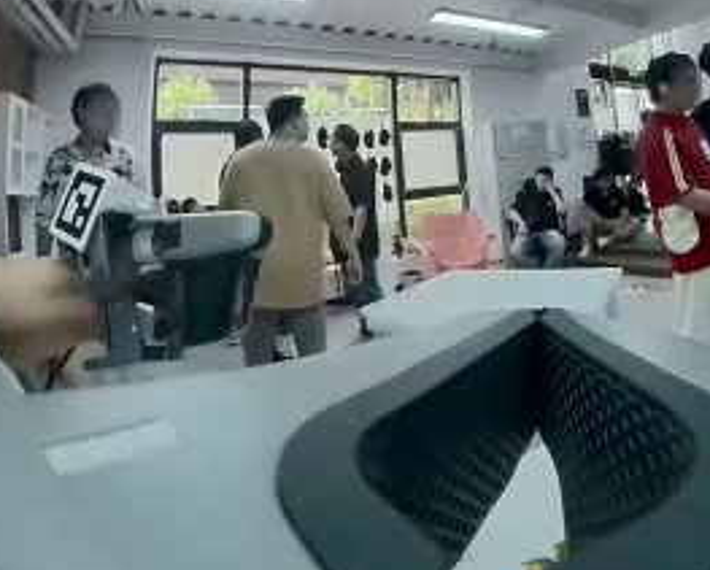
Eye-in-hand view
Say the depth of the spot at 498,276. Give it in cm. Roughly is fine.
166 centimetres

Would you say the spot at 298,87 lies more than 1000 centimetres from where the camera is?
no

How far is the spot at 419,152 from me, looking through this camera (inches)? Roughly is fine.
198 inches

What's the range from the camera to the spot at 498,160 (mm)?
4494 millimetres

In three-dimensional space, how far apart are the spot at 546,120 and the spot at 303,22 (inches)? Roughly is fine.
125 inches

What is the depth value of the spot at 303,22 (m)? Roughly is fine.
3.89 metres

